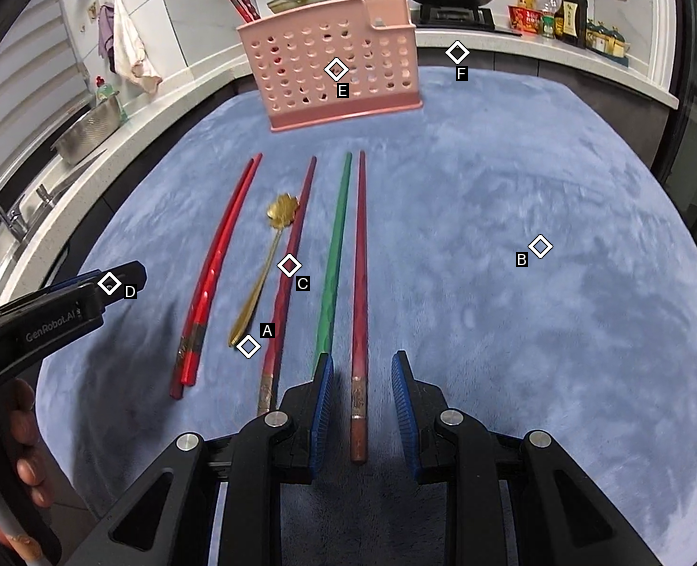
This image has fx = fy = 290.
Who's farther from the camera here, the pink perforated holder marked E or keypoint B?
That would be the pink perforated holder marked E.
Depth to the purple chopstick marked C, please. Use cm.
Roughly 18.2cm from the viewpoint.
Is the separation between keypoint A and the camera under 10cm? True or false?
False.
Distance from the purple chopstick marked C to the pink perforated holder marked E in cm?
roughly 23.4cm
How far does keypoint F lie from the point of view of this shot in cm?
The depth is 50.5cm.
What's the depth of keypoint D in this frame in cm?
The camera is 12.4cm from keypoint D.
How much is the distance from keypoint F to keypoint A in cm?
roughly 74.6cm
